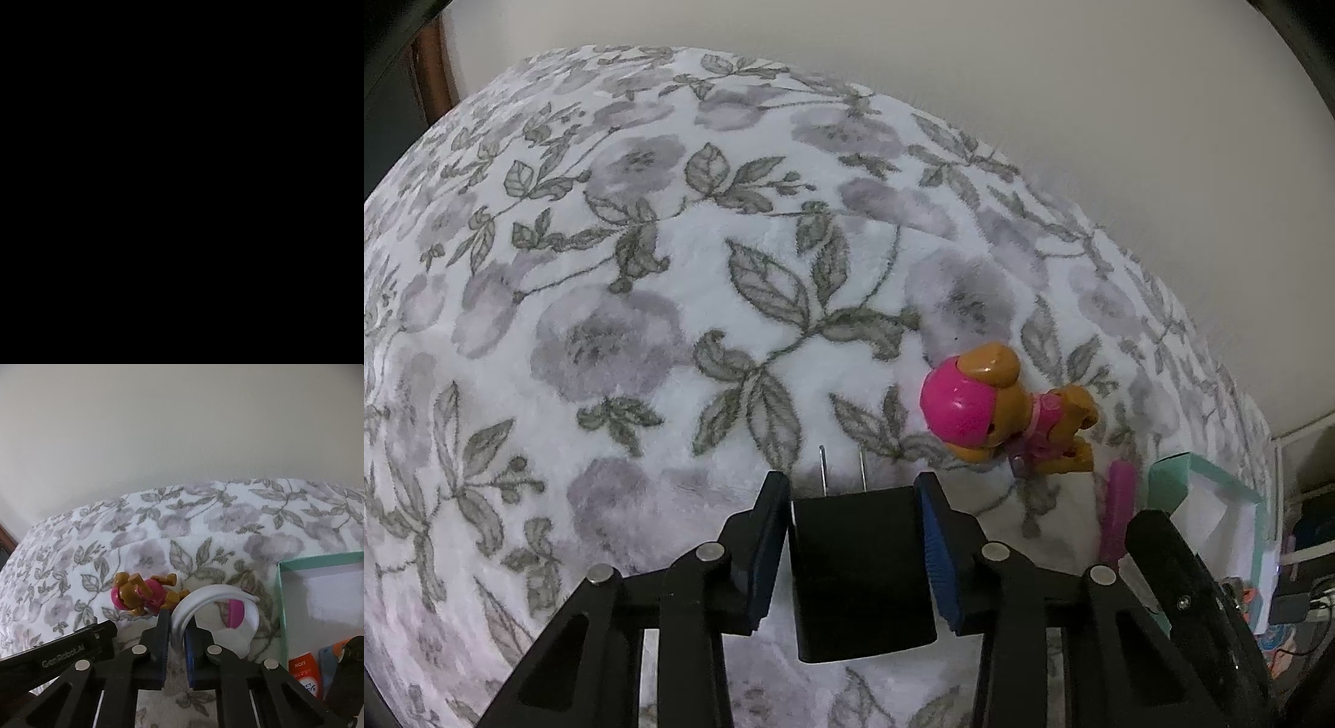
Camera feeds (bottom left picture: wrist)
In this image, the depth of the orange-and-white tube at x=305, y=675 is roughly 3.3 inches.
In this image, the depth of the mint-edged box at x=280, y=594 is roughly 5.1 inches.
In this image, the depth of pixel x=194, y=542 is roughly 9.0 inches.
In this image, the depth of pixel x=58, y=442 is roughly 13.6 inches.
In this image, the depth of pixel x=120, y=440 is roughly 12.8 inches.
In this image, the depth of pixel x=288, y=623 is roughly 5.2 inches.
